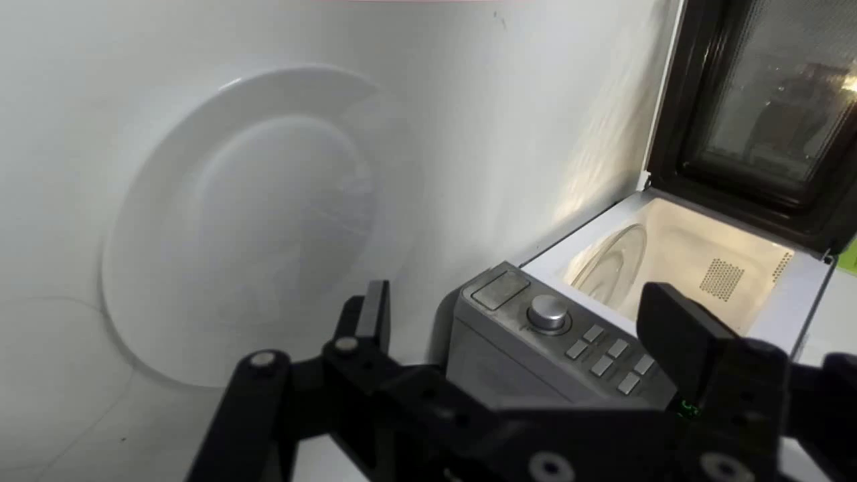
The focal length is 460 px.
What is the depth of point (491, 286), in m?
0.432
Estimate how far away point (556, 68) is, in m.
0.398
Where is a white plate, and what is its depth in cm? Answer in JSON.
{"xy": [266, 219], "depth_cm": 25.4}
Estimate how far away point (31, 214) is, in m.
0.178
